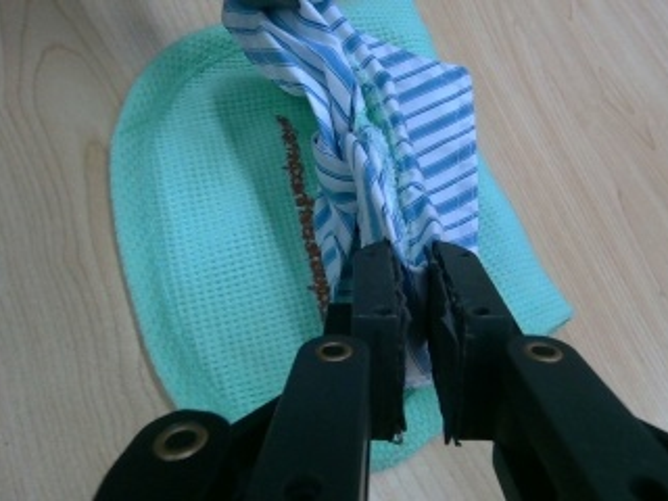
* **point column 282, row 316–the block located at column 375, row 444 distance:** Not in view
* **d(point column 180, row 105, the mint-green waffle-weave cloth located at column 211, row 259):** 2.5 inches
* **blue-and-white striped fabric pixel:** column 399, row 115
